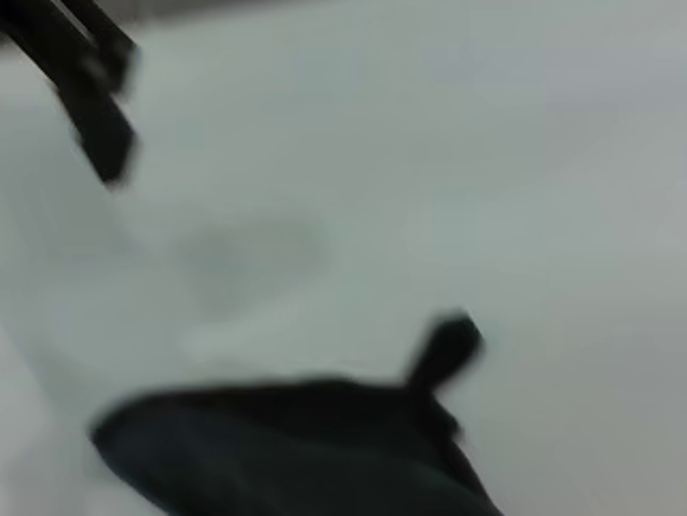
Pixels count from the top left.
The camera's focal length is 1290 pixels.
<question>Estimate the true distance between the point at (534, 190) and the point at (254, 440). In centimetres, please. Use a full sentence.</question>
<answer>The distance of the point at (534, 190) from the point at (254, 440) is about 20.4 centimeters.</answer>
<question>Which is more close to camera, the point at (534, 190) or the point at (436, 20)? Use a full sentence.</question>
<answer>Comparing the point at (534, 190) with the point at (436, 20), the nearer to the camera is the point at (534, 190).</answer>
<question>Estimate depth: the point at (269, 62). In centimetres, please. Use a full sentence.</question>
<answer>The distance from the camera to the point at (269, 62) is 63.2 centimeters.</answer>
